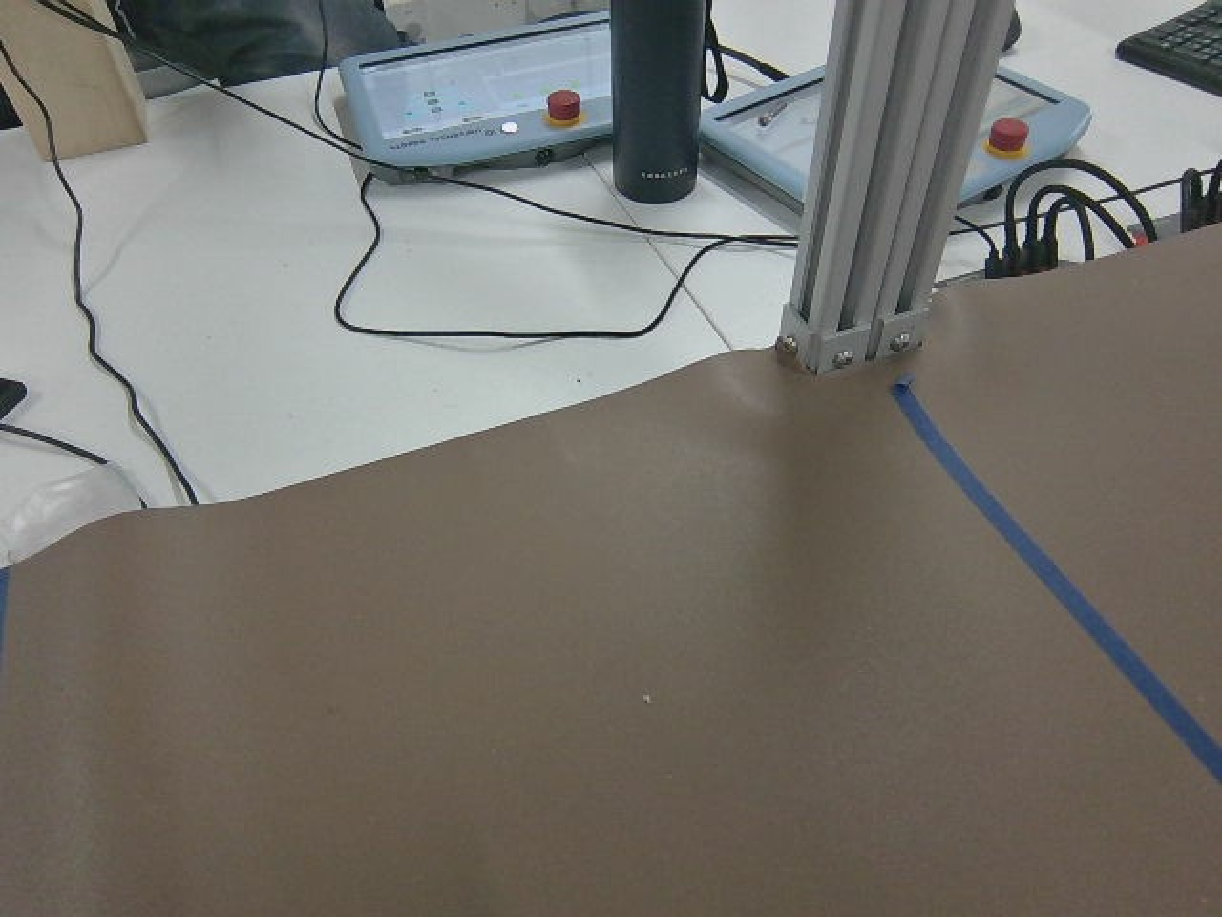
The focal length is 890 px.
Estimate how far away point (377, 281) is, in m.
0.681
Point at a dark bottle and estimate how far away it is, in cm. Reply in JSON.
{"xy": [655, 33], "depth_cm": 64.0}
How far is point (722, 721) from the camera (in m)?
0.317
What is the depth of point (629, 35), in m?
0.647
